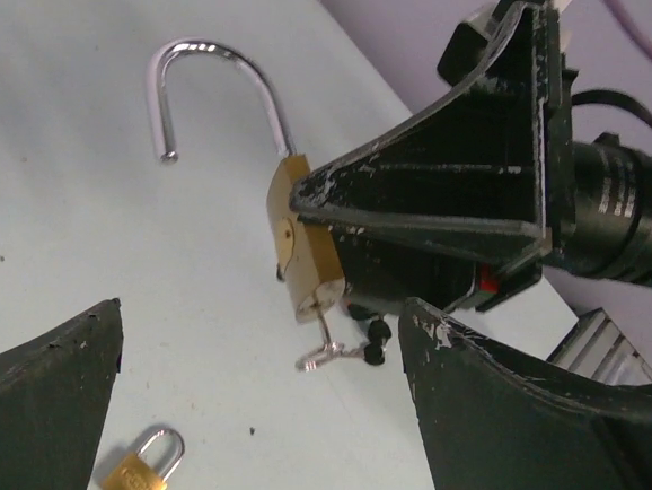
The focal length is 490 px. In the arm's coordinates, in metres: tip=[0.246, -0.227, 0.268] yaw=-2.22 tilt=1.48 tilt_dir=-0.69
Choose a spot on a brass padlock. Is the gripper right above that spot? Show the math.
Brass padlock: at (308, 261)
Going straight down, the gripper lands at: (116, 462)
Offset right in the image ≈ 0.022 m
Offset up in the image ≈ 0.028 m
Image right, in the arm's axes = (cos(yaw), sin(yaw)) = (cos(-2.22), sin(-2.22)) = (-0.605, -0.797)
Image up, in the arm's axes = (-sin(yaw), cos(yaw)) = (0.797, -0.605)
Move = offset right × image right + offset up × image up = 0.022 × (-0.605, -0.797) + 0.028 × (0.797, -0.605) = (0.009, -0.034) m
Goal = tip + move = (0.246, -0.227) + (0.009, -0.034) = (0.255, -0.261) m
Length of the move = √(0.009² + (-0.034)²) = 0.035 m
Lined up (within 0.02 m)? 0.035 ≥ 0.02, so no
